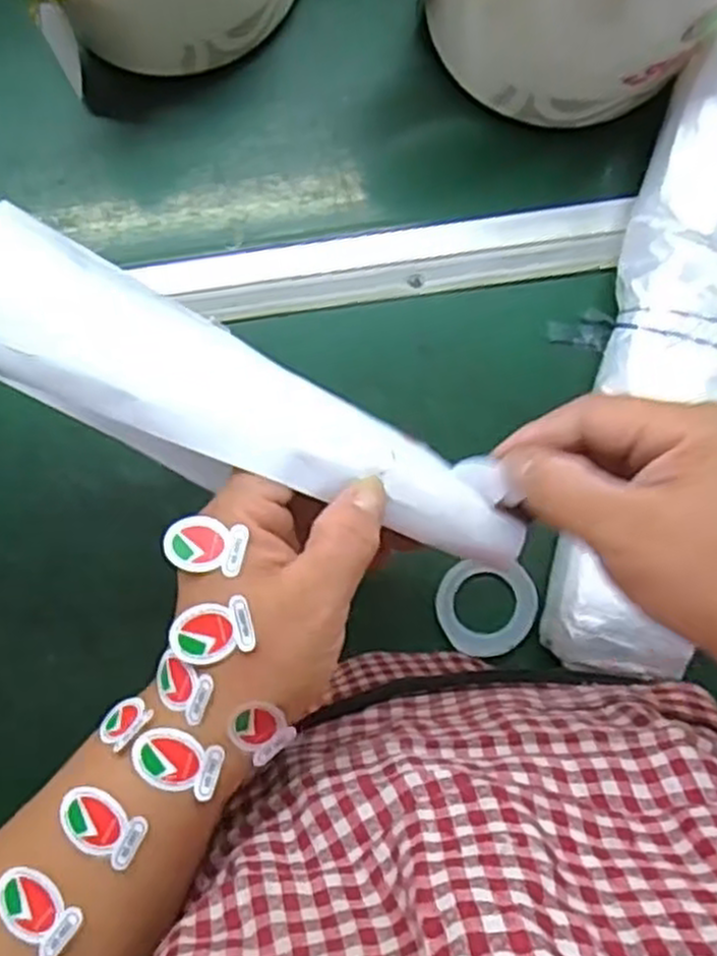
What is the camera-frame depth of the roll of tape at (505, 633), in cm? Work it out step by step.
Edge pixels: (434, 607), (539, 607)
Real span parallel to the image plane ≈ 6.3 cm
Span in pixels = 539 - 434 = 105 px
Focal length ≈ 800 px
Distance from the camera = focal length · real span / span in pixels = 800 · 6.3 / 105 = 48.0 cm
